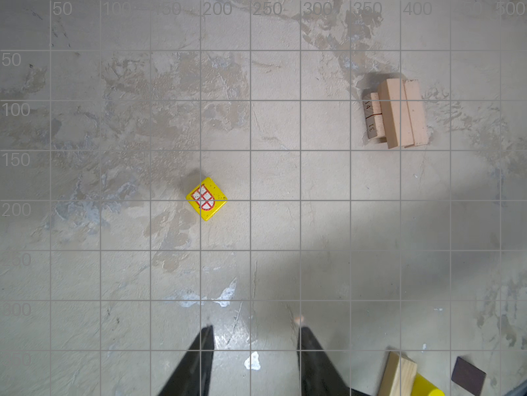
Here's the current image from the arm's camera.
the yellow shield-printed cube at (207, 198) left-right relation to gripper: Left
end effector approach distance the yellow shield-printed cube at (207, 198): 123 mm
